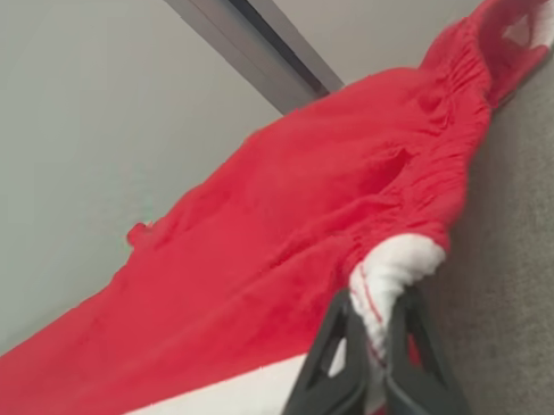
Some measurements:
How far is point column 165, row 27 from me, looking through this camera?
Options: 298 mm | 520 mm
520 mm
How far is point column 550, row 139 from me, looking through this camera?
Options: 162 mm | 109 mm
162 mm
Can you tell how far point column 55, row 18 is from the camera?
Options: 1012 mm | 535 mm
535 mm
